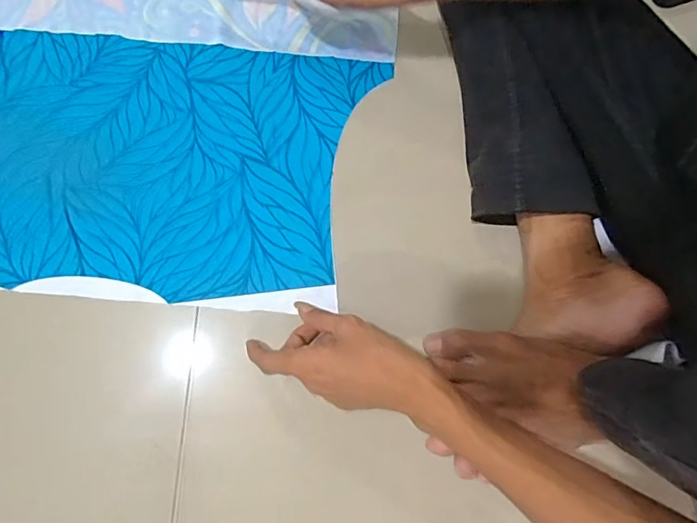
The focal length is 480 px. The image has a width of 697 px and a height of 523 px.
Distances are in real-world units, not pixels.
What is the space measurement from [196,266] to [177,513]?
22.3 cm

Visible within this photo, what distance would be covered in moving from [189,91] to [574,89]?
1.304ft

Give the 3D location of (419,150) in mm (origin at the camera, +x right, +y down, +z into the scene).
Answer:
(76, -118, 502)

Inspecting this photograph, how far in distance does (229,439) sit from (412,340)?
205mm

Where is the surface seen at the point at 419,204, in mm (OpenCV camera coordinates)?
(74, -60, 500)

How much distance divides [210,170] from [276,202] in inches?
3.10

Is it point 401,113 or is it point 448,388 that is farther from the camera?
point 401,113

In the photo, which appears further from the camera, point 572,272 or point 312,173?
point 312,173

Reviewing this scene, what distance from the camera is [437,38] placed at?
54.3 cm

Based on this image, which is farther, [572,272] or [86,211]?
[86,211]

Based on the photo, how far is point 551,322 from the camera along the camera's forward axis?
0.433 m

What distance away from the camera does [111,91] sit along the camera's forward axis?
1.698 feet

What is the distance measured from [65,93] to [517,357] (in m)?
0.539

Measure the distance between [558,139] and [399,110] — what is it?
16.2 cm

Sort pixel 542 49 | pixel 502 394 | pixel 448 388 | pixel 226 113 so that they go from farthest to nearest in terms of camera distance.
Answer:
pixel 226 113, pixel 542 49, pixel 502 394, pixel 448 388

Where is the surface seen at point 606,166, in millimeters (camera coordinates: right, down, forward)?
(237, -88, 445)

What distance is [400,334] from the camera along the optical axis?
0.467 metres

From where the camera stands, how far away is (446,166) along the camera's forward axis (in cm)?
50.3

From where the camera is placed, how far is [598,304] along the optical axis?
42.4cm

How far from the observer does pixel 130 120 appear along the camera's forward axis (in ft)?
1.667

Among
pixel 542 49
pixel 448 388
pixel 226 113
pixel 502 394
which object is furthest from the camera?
pixel 226 113

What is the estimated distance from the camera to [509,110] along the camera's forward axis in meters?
0.486

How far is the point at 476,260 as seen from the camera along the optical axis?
49.3cm
